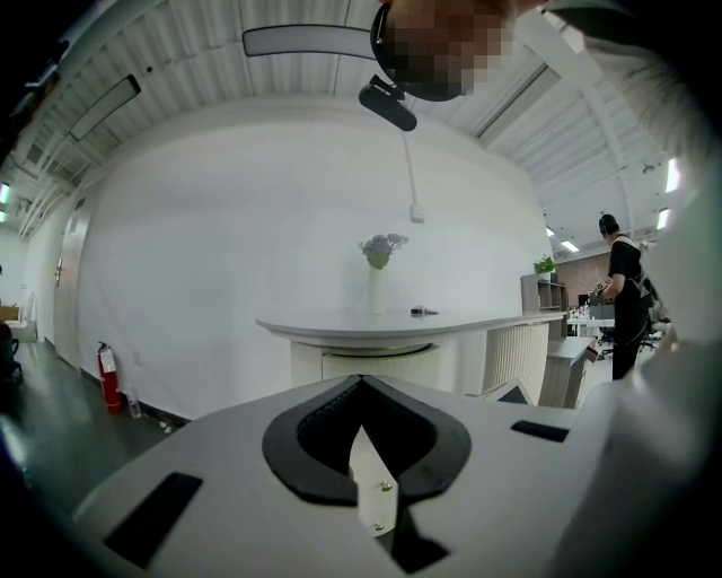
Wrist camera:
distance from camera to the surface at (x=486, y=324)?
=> 0.307 metres
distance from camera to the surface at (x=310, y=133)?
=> 0.888 metres
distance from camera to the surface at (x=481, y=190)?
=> 1.131 metres
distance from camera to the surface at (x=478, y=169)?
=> 1.175 metres
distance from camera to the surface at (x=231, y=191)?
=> 0.751 metres
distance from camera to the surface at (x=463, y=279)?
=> 0.969 metres
